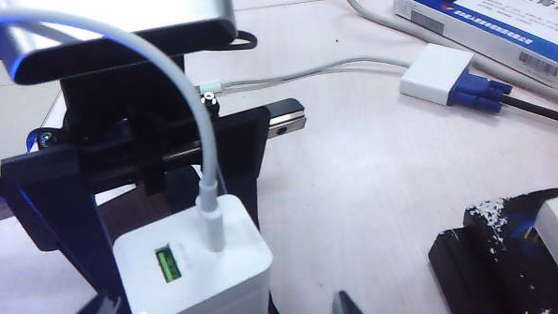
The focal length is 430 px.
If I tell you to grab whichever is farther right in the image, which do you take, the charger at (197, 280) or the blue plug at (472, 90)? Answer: the blue plug
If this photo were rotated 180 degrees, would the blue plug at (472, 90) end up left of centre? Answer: yes
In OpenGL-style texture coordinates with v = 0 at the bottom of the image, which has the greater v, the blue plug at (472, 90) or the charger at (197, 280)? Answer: the blue plug
